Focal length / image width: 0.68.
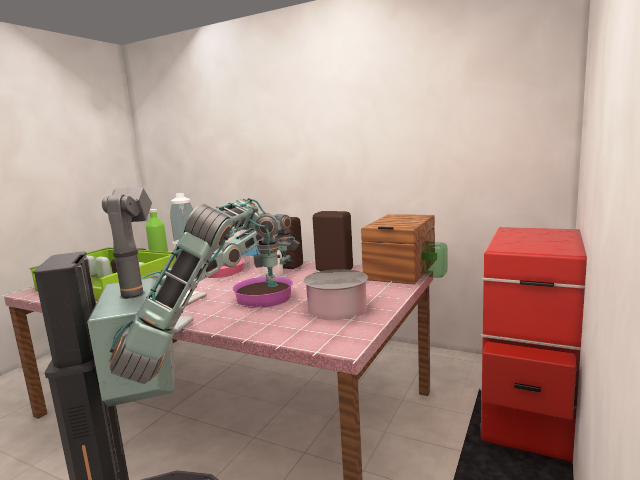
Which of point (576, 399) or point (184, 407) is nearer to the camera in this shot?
point (576, 399)

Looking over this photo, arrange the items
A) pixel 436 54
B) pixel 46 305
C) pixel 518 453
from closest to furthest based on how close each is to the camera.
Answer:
pixel 46 305 → pixel 518 453 → pixel 436 54

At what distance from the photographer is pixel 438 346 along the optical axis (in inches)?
122.69

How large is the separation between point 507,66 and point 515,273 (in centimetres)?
133.9

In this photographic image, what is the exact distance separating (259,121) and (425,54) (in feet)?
4.31

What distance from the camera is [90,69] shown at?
361.0 cm

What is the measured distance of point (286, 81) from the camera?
3209 millimetres

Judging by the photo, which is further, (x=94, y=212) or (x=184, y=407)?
(x=94, y=212)

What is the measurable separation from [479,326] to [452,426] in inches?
34.40

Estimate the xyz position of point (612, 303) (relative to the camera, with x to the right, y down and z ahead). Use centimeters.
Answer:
(69.2, 15.0, 104.5)

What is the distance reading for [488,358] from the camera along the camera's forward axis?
1889mm

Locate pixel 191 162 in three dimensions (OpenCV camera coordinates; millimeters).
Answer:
(-1100, -663, 3783)

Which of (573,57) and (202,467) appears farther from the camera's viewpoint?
(573,57)

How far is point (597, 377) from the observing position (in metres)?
1.25

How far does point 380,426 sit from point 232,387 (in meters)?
0.98

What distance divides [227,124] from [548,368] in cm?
280.6

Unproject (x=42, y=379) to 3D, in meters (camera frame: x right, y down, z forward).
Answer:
(-1.896, 0.953, 3.020)

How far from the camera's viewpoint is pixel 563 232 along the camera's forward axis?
7.221 feet

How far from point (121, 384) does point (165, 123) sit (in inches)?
122.54

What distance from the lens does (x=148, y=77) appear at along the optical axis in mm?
3796

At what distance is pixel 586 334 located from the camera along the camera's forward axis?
1.63m

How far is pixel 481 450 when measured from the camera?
81.69 inches

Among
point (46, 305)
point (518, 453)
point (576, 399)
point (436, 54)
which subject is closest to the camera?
point (46, 305)
